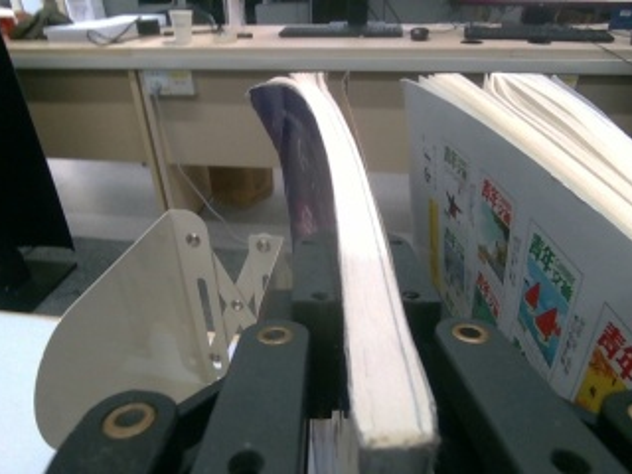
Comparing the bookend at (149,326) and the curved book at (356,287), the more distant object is the bookend.
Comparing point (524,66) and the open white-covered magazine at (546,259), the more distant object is point (524,66).
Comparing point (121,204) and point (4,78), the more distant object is point (121,204).
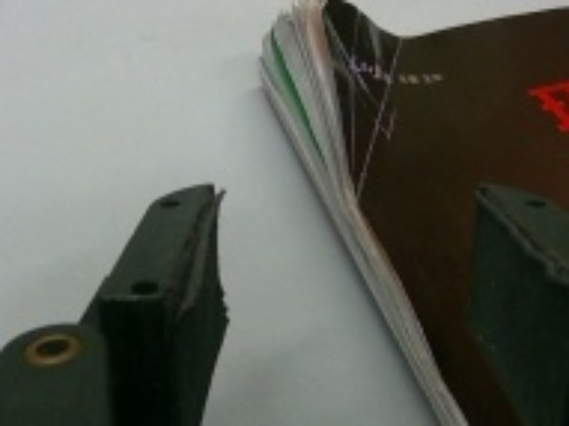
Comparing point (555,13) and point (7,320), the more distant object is point (555,13).
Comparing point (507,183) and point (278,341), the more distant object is point (507,183).
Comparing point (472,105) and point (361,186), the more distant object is point (472,105).
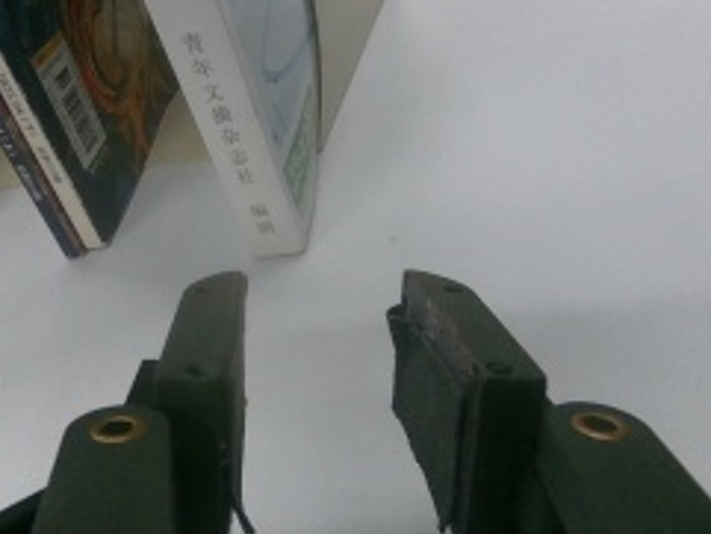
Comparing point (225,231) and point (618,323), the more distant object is point (225,231).
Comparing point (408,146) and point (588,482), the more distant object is point (408,146).
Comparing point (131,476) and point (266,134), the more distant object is point (266,134).
